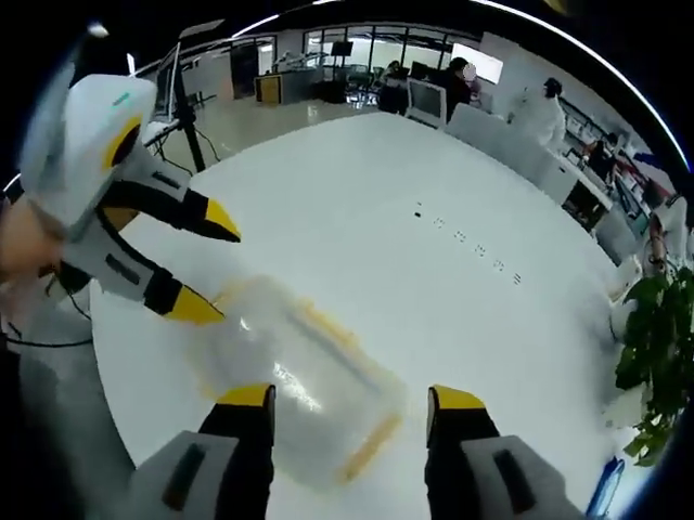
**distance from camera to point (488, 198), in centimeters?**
It's about 45.4 cm away.

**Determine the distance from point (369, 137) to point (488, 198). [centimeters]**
~39.2 cm

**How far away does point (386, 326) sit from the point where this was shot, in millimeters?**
Depth: 260 mm.

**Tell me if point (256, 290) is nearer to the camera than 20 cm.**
no

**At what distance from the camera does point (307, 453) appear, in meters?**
Looks like 0.173 m.

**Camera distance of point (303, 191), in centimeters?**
That's 40.4 cm.

